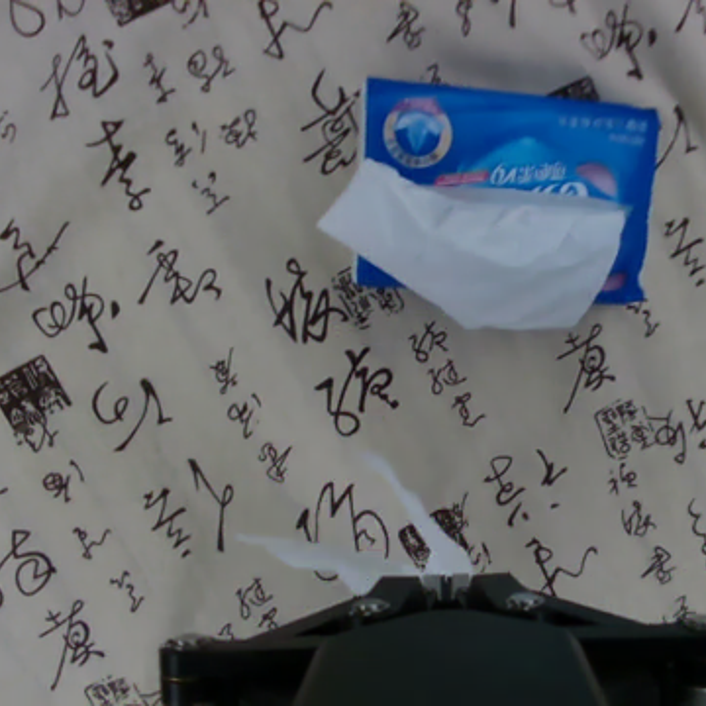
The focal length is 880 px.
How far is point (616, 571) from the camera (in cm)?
47.3
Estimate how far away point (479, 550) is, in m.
0.463
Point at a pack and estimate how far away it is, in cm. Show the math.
Position in the image: (473, 138)
Endpoints: (401, 175), (653, 199)
Span in pixels = sqrt((653 - 401)^2 + (199 - 175)^2) = 253 px
True span: about 11.6 cm
Depth = focal length * true span / span in pixels = 880 * 11.6 / 253 = 40.3 cm
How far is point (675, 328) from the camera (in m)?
0.462
